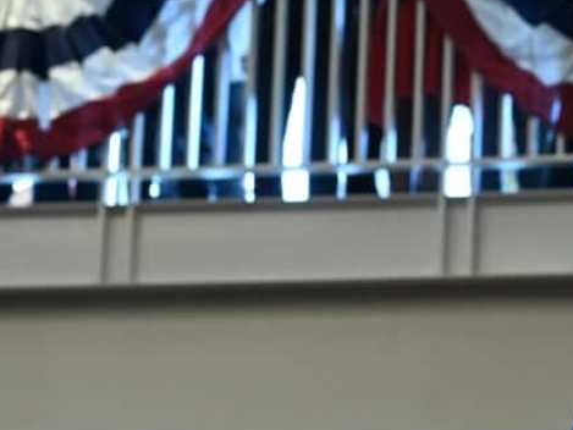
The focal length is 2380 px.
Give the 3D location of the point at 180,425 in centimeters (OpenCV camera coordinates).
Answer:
(-31, 62, 703)

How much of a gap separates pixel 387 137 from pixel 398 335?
0.59 m

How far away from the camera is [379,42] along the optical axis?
717cm

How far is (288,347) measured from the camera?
276 inches

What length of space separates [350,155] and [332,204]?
233 millimetres

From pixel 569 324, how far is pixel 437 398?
0.44m

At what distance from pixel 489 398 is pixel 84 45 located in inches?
66.9

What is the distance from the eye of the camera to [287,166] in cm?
703

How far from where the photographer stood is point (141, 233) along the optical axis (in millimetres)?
7130

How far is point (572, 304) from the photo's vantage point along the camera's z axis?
682 centimetres

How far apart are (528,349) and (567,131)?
2.12ft

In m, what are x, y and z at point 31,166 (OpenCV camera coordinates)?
(-0.79, -0.15, 7.45)

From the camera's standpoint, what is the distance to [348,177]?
713 centimetres

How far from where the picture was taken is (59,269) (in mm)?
7157

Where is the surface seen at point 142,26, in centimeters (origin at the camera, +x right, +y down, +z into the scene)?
(-44, -58, 734)

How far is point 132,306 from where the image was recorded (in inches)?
282

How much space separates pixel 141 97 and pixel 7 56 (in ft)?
1.58

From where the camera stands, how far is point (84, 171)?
286 inches
